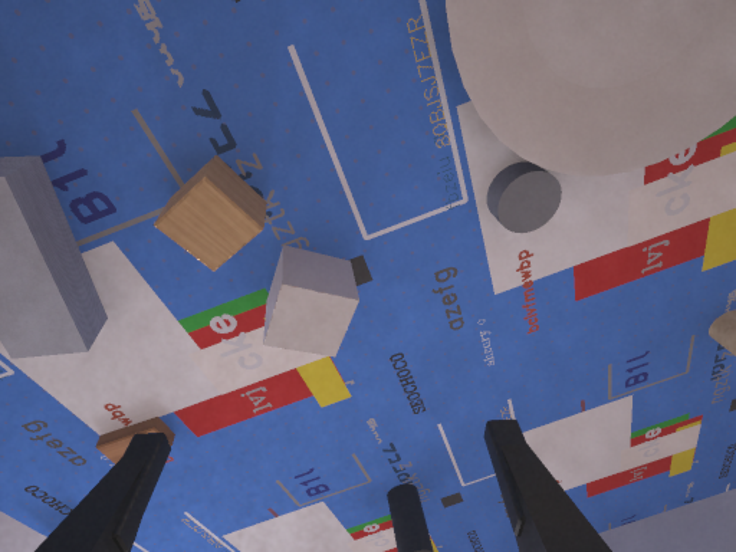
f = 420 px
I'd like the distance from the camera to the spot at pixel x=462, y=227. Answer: 27 centimeters or so.
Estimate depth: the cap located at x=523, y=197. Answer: Roughly 24 centimeters.
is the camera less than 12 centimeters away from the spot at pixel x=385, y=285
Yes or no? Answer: No.
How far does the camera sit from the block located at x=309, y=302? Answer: 23 centimeters or so.
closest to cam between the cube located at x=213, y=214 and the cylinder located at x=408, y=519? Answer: The cube is closest.
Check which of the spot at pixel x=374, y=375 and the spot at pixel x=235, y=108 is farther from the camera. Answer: The spot at pixel x=374, y=375 is the more distant one.
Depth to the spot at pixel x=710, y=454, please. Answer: I'd estimate 48 centimeters.
